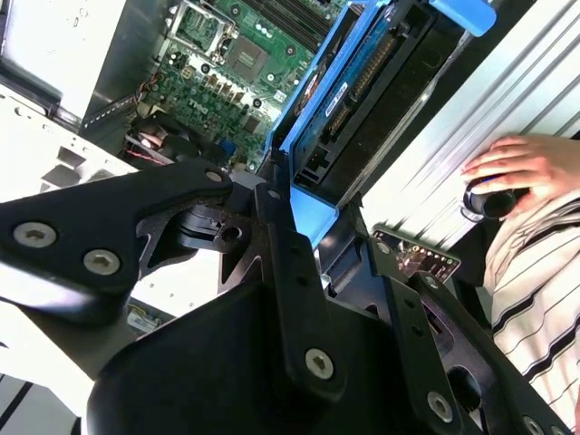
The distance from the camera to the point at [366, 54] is 13.2 cm.
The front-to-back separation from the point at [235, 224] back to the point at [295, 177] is 4.3 cm.
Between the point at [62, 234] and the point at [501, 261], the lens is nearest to the point at [62, 234].
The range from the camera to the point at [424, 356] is 8.0 cm.
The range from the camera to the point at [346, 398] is 6.8 cm.
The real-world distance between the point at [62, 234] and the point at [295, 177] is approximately 9.9 cm.
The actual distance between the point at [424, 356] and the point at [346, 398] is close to 2.3 cm.
